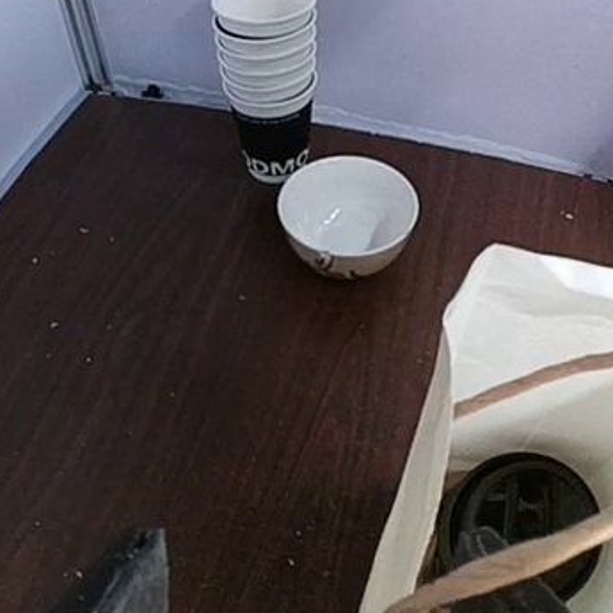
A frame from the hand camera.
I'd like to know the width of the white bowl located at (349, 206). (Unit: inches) About 4.5 inches
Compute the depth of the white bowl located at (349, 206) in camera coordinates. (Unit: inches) About 21.3 inches
